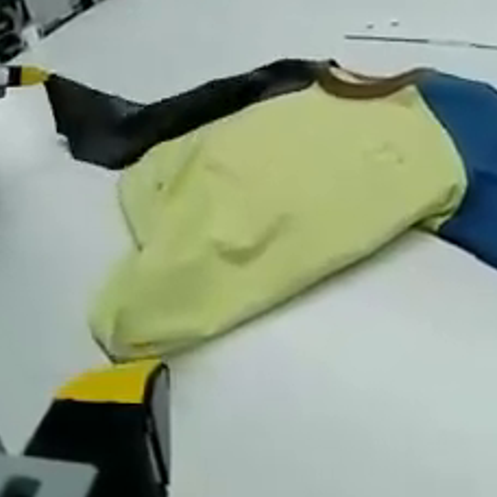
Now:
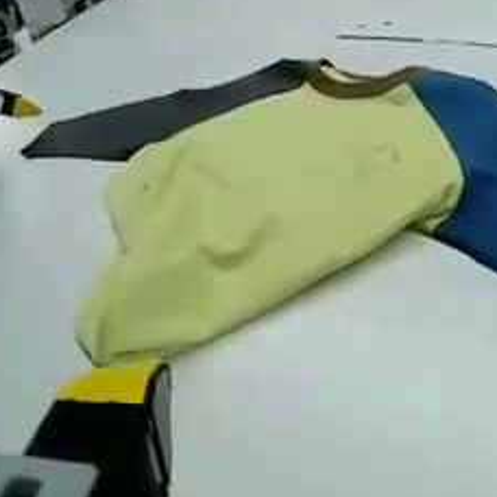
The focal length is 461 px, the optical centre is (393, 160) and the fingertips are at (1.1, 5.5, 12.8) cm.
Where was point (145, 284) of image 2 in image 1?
[158, 279]
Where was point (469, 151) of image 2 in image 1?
[473, 152]
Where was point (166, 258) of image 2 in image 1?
[179, 254]
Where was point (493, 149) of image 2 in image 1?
[496, 150]
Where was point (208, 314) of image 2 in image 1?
[218, 310]
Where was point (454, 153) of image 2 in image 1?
[458, 154]
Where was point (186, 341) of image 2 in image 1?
[196, 335]
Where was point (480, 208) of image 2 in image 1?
[483, 207]
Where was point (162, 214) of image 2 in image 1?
[175, 211]
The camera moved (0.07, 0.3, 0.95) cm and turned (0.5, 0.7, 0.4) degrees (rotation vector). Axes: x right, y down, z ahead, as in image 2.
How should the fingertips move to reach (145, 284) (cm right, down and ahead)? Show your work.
Same point in image 1: (158, 279)
Lens distortion: too large to triangulate
Depth ≈ 22.3 cm
Right of the camera ≈ -13.8 cm
Down from the camera ≈ 6.9 cm
From the fingertips = (right, down, depth) - fingertips = (-13.8, 6.9, 22.3) - (1.1, 5.5, 12.8) = (-14.9, 1.4, 9.5) cm
Between the fingers? no
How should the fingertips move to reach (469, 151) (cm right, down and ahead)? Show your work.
Same point in image 1: (473, 152)
Lens distortion: small
With the camera's turn undone = (473, 152) rotated by (-0.5, -0.7, -0.4) degrees = (467, 155)
Shift in y = 155 - 151 = 4 px, too small to triangulate
Depth ≈ 31.9 cm
Right of the camera = (x - centre x) · depth / focal length = (469 - 393) · 31.9 / 461 = 5.3 cm
Down from the camera = (y - centre y) · depth / focal length = (151 - 160) · 31.9 / 461 = -0.6 cm
From the fingertips = (right, down, depth) - fingertips = (5.3, -0.6, 31.9) - (1.1, 5.5, 12.8) = (4.2, -6.1, 19.1) cm
Between the fingers? no
